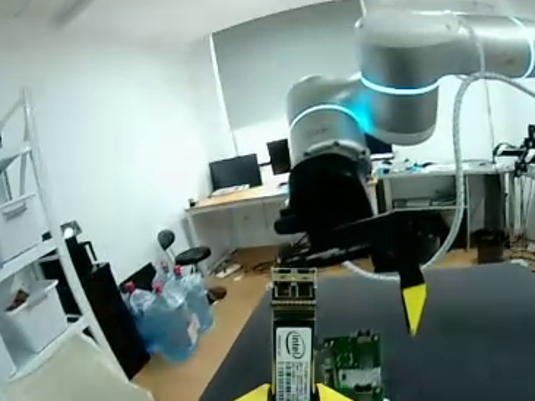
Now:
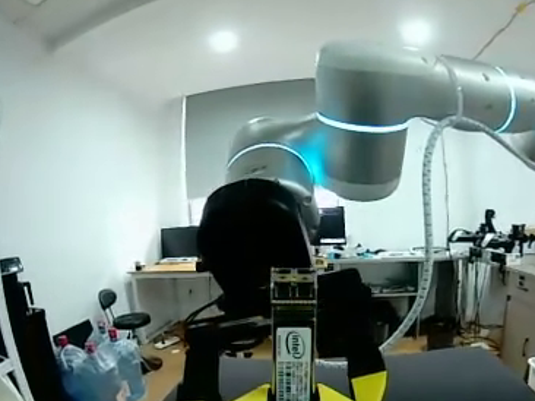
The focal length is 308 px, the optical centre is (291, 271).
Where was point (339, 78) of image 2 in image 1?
[377, 52]
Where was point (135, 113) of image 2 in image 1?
[162, 60]
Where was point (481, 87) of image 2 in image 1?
[501, 43]
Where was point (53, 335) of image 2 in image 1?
[120, 284]
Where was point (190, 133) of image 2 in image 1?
[223, 66]
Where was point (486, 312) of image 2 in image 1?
[532, 227]
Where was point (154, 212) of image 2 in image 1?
[199, 147]
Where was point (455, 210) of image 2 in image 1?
[498, 122]
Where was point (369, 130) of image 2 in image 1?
[407, 93]
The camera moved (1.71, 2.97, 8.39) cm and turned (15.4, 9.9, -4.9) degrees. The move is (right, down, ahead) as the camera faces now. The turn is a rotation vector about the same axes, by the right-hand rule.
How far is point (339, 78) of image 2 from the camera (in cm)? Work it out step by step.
In image 1: (377, 52)
Lens distortion: too large to triangulate
Depth by eye: about 23.4 cm
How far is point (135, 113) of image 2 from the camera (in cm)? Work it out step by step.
In image 1: (162, 60)
Lens distortion: too large to triangulate
Depth by eye: about 252.0 cm
